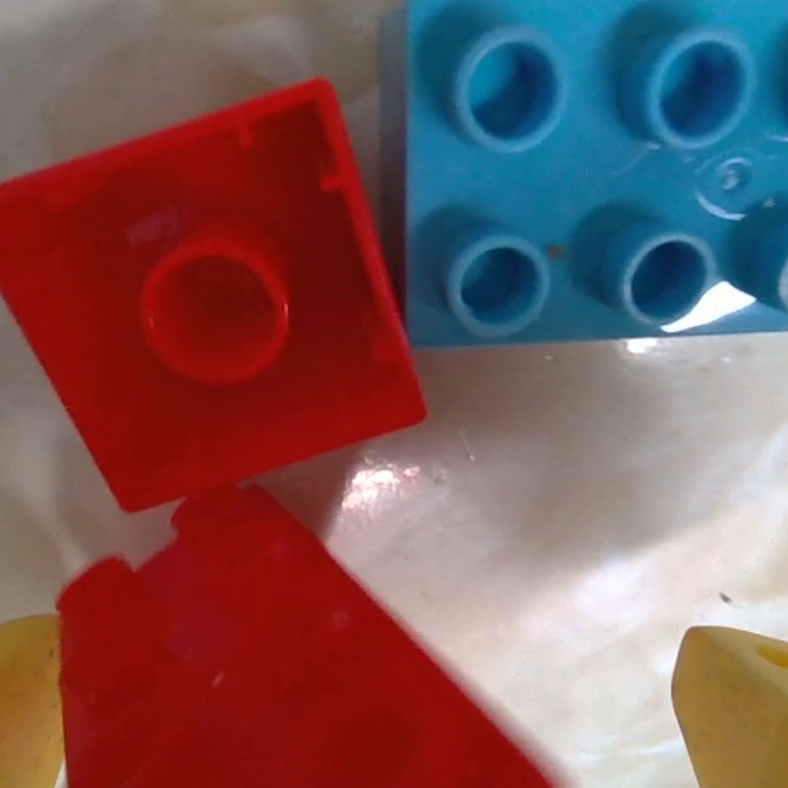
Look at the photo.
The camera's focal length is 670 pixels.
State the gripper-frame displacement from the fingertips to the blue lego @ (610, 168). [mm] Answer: Right by 20mm / up by 65mm / back by 6mm
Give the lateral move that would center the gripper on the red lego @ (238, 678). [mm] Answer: Left by 14mm
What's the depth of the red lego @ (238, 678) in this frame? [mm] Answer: 66mm
